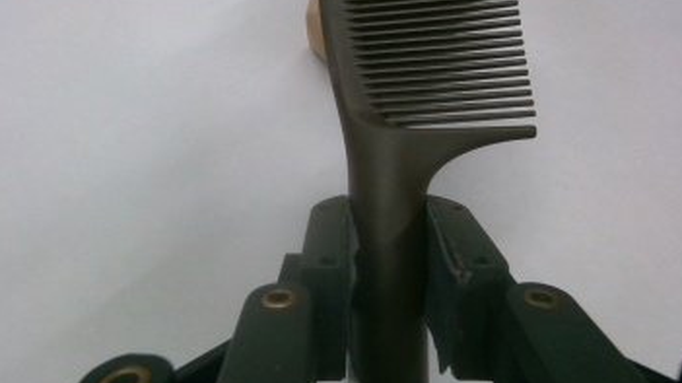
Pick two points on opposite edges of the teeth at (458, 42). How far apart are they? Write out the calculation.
True size: about 3.7 cm
Opposite edges: (355, 57), (519, 34)
Apparent size = sqrt((519 - 355)^2 + (57 - 34)^2) = 166 px
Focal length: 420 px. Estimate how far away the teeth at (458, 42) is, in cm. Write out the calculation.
Depth = focal length * true size / apparent size = 420 * 3.7 / 166 = 9.4 cm
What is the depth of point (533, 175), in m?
0.219
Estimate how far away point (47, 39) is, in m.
0.234
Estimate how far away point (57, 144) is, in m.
0.199
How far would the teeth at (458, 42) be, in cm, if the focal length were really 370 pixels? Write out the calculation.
Depth = focal length * true size / apparent size = 370 * 3.7 / 166 = 8.2 cm
